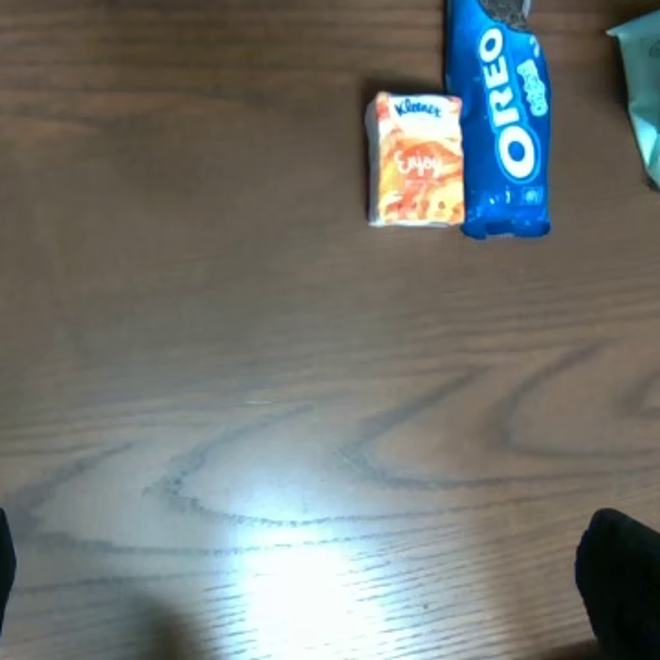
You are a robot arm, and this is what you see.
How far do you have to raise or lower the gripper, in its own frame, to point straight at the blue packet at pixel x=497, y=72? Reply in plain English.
Move 2.2 in up.
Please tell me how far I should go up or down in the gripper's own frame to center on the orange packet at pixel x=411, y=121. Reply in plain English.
Shift 1.2 in up.
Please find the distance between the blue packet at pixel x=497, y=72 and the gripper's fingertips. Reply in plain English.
The gap is 12.9 in.
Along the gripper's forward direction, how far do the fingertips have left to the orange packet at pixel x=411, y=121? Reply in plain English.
11.2 in ahead.
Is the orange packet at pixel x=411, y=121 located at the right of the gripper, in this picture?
yes
